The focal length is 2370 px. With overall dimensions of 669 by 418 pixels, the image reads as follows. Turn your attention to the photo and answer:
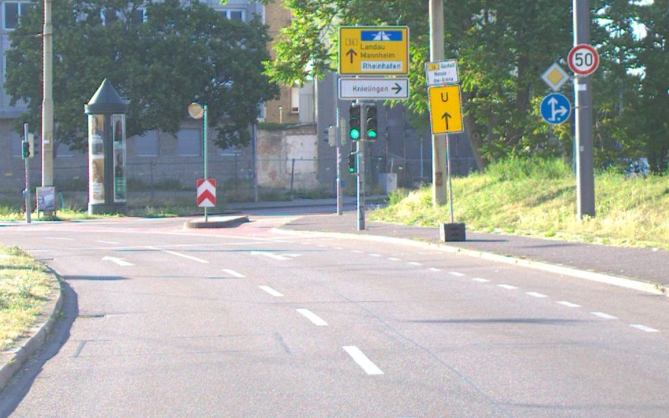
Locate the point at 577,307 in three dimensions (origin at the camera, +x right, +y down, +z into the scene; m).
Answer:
(2.72, 1.10, 26.62)

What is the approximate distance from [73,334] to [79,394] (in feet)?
23.8

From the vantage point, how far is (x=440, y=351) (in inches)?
787

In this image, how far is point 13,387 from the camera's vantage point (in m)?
16.3

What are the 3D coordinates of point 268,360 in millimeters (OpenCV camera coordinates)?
(-547, 1241, 19529)

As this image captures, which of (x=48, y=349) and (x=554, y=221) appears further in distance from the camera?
(x=554, y=221)

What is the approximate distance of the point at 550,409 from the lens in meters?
15.5

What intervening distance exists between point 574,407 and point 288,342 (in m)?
6.56

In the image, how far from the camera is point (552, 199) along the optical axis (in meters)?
53.2

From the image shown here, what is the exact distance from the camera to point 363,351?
2040 cm

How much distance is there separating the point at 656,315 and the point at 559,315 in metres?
1.02

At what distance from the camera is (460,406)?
15561 mm

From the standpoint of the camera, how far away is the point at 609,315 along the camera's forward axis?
25196 millimetres

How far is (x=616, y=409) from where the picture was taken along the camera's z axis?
15.4m

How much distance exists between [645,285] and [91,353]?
10.8 metres

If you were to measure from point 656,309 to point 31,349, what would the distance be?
28.3 ft

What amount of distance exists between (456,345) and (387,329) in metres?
2.63

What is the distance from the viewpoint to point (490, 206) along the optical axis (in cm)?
5456

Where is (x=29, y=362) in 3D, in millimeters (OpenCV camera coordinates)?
(-2375, 1188, 18450)
